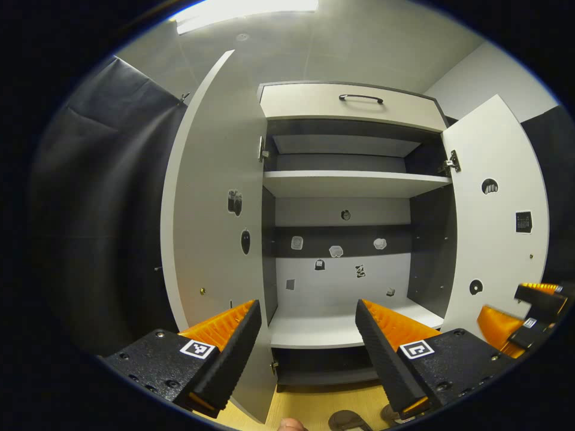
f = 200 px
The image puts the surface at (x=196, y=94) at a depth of 16.7 centimetres.
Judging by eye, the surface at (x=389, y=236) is 65.7 centimetres from the camera.
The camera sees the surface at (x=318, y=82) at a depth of 47.1 centimetres.
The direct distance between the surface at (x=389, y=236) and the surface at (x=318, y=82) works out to 68.3 centimetres.
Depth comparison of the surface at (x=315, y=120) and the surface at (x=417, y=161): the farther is the surface at (x=417, y=161).
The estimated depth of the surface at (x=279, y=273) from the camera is 71.2 centimetres.
